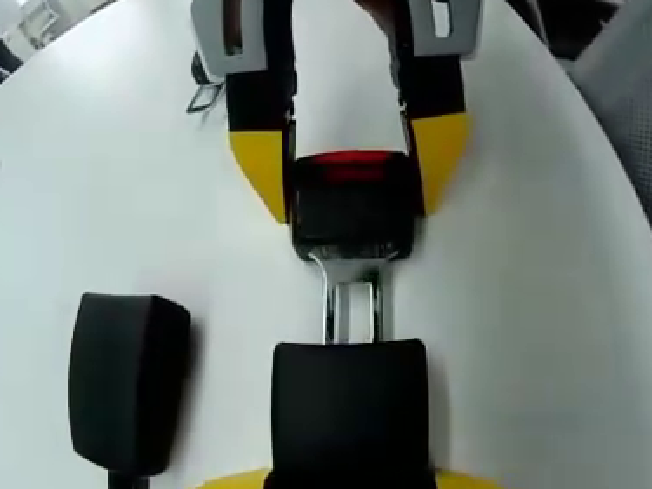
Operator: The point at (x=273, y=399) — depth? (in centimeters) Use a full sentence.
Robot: From where the picture was taken, the point at (x=273, y=399) is about 11.4 cm away.
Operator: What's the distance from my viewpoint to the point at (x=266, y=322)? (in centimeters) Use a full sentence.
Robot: The point at (x=266, y=322) appears at a camera distance of 14.8 cm.
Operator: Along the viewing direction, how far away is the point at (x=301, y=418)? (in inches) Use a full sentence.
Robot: The point at (x=301, y=418) appears at a camera distance of 4.0 in.
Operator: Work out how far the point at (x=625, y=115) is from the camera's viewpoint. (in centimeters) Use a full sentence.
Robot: In this image, the depth of the point at (x=625, y=115) is roughly 17.2 cm.
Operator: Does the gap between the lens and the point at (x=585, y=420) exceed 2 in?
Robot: yep
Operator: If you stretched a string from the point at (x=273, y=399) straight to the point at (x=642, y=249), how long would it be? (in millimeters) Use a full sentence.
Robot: The actual distance between the point at (x=273, y=399) and the point at (x=642, y=249) is close to 181 mm.
